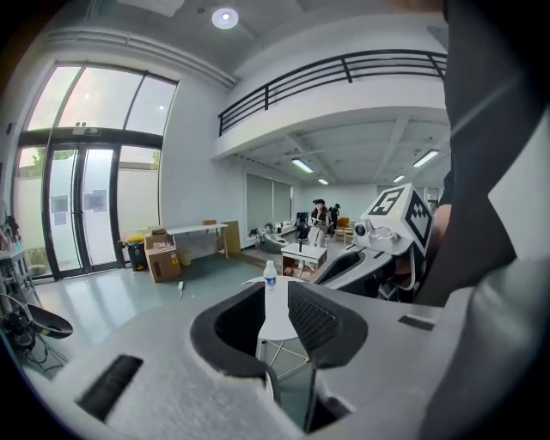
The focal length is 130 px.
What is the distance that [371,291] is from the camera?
0.114 m

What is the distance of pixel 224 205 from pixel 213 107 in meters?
2.776

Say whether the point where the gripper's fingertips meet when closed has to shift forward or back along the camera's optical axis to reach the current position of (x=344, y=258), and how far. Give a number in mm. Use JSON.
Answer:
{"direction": "forward", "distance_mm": 63}

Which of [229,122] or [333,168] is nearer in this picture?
[229,122]

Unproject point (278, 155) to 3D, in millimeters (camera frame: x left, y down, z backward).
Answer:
(-99, -1798, -3401)

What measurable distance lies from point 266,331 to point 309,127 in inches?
106.97

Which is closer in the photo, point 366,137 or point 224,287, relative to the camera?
point 224,287

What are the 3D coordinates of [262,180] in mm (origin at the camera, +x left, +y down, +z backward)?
(438, -1419, -4646)

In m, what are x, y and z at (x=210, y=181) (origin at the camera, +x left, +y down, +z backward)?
(1.591, -0.947, -3.002)

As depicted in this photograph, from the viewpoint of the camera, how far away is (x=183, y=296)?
135.8 centimetres

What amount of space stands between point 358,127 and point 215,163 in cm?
326.6

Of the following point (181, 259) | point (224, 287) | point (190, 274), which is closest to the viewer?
point (224, 287)

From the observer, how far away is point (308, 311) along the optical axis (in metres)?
0.078

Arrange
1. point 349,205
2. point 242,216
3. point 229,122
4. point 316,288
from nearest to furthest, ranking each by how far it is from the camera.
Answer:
point 316,288, point 229,122, point 242,216, point 349,205

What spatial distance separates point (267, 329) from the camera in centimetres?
42.6

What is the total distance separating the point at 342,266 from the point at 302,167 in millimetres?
3593

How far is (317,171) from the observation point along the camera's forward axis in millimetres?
4653

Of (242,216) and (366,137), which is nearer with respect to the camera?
(366,137)

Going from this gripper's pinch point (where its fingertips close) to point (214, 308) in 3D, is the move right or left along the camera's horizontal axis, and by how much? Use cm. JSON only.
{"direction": "left", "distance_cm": 4.3}

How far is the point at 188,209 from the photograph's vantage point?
102.56 inches

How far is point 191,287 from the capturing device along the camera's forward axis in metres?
1.571

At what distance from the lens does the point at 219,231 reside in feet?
9.867

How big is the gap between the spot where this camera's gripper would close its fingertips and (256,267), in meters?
2.475

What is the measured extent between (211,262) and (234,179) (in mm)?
2343

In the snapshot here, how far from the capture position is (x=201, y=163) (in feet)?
8.994

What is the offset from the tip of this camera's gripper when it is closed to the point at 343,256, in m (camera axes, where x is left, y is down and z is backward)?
(-0.093, 0.001, -0.064)

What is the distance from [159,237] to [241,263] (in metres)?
1.663
